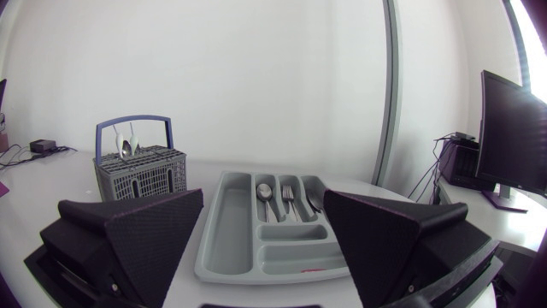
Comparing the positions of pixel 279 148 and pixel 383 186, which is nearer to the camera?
pixel 383 186

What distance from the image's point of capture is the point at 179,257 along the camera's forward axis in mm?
72

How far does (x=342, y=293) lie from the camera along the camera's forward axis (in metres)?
0.210

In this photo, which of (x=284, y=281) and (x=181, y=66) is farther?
(x=181, y=66)

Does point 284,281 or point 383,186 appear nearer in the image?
point 284,281

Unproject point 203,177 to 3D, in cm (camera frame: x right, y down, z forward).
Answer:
(-20.9, 11.3, 62.7)

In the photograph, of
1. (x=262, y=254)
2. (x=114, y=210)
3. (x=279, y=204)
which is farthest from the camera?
(x=279, y=204)

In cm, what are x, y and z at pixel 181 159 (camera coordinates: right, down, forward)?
(-20.6, 3.8, 44.3)

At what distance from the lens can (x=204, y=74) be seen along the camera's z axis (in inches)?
28.59

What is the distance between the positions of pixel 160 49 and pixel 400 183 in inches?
57.51

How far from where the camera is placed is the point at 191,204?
85mm

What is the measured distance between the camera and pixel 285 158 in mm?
844

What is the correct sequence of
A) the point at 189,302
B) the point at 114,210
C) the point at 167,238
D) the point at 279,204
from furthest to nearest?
the point at 279,204 > the point at 189,302 > the point at 167,238 > the point at 114,210

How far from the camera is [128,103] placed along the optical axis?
0.702m

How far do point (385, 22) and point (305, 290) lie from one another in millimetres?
877

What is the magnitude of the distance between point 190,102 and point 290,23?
542 mm

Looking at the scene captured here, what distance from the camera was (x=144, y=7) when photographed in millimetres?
606

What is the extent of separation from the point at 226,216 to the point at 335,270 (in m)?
0.272

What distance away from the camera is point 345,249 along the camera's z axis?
0.074m

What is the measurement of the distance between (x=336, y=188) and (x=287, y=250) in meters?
0.389

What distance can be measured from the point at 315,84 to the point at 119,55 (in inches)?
36.32

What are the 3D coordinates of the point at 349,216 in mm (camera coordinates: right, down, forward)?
(36, 31, 74)

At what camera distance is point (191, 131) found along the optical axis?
76.9 cm
